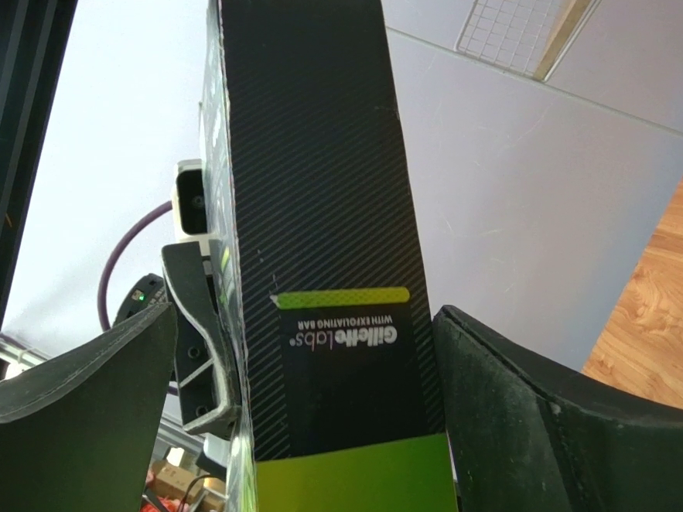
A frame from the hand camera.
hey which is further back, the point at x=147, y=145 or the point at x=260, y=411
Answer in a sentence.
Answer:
As for the point at x=147, y=145 and the point at x=260, y=411, the farther away is the point at x=147, y=145.
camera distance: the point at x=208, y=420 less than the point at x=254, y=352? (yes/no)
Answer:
No.
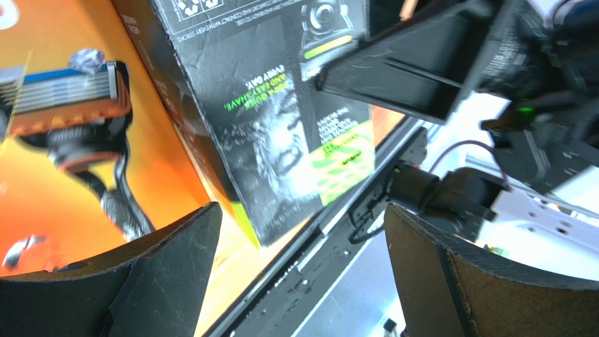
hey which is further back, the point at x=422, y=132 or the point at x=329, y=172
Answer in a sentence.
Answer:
As for the point at x=422, y=132 and the point at x=329, y=172, the farther away is the point at x=422, y=132.
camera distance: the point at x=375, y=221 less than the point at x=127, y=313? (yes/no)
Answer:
No.
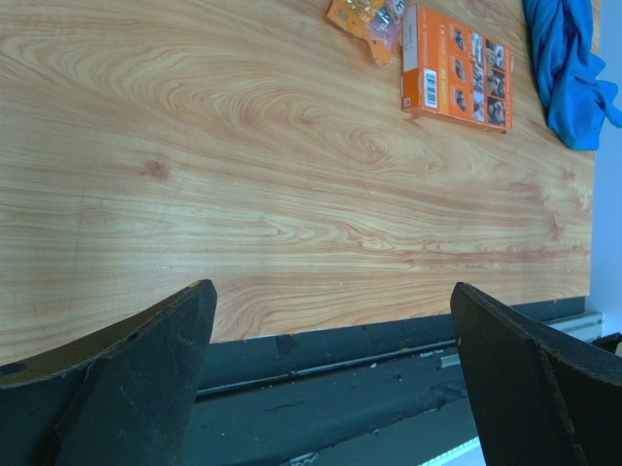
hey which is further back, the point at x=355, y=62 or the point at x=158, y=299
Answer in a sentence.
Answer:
As for the point at x=355, y=62 and the point at x=158, y=299, the farther away is the point at x=355, y=62.
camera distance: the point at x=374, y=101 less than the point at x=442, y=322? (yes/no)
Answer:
Yes.
